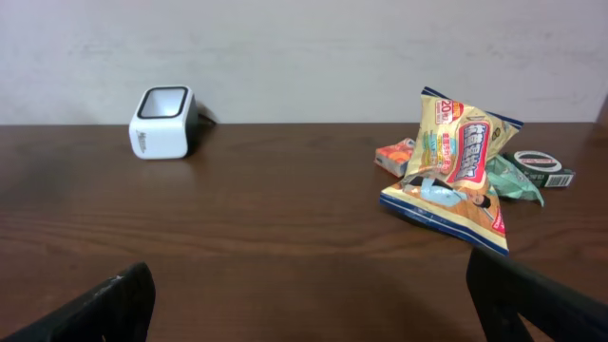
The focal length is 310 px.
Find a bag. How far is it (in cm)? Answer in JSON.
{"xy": [460, 162], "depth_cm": 35.3}
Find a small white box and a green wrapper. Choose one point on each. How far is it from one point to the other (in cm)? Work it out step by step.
Small white box: pixel (163, 121), depth ≈ 47.6 cm
Green wrapper: pixel (514, 180), depth ≈ 37.1 cm
Difference across the image ≈ 47.9 cm
Depth difference = 47.6 − 37.1 = 10.5 cm
Total distance = √(difference across the image² + depth difference²) = √(47.9² + 10.5²) = 49.0 cm
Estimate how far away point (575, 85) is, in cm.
57.1
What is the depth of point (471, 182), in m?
0.325
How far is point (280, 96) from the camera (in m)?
0.587
